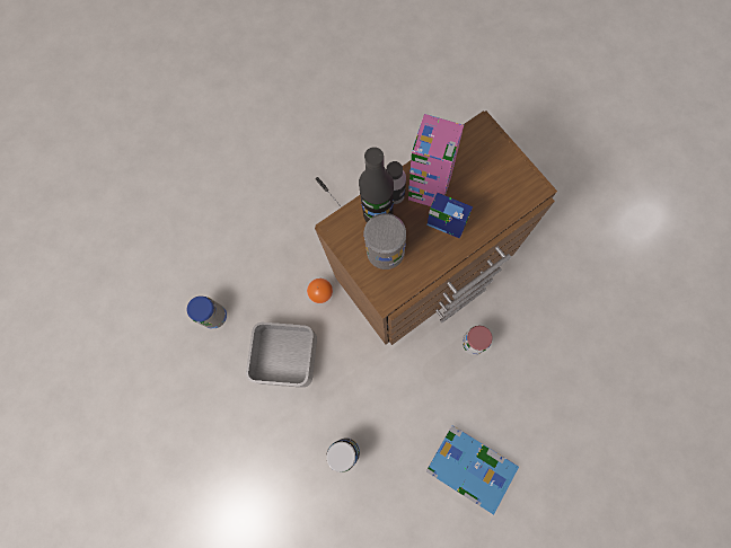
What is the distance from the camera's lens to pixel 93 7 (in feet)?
5.407

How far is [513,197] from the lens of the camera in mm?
1004

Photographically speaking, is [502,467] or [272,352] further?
[272,352]

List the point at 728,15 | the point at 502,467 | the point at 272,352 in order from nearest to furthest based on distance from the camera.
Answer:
the point at 502,467
the point at 272,352
the point at 728,15

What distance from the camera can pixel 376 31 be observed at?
5.181ft

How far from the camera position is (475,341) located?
1.210m

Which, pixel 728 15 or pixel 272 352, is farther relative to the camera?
pixel 728 15

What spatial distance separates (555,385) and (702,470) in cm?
40.9

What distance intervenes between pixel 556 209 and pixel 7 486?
158.0 cm

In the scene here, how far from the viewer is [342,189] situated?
1.444m

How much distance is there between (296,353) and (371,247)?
0.547m

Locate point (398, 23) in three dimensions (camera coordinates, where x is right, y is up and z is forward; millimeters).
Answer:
(104, 772, 1583)

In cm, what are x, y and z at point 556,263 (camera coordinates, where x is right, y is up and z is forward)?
(52.2, 2.9, 135.5)

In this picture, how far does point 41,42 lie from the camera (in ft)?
5.321

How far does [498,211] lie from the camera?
99.8cm

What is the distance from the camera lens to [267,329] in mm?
1345

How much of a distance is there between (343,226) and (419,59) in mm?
800

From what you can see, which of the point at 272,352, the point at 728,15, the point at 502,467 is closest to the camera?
the point at 502,467

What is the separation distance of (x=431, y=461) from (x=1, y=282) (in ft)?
4.048

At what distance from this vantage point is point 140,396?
51.96 inches

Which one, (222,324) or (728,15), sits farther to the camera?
(728,15)

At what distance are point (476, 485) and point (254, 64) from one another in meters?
1.341

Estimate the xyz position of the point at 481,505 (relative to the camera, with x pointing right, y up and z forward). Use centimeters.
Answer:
(27.8, -55.9, 118.9)
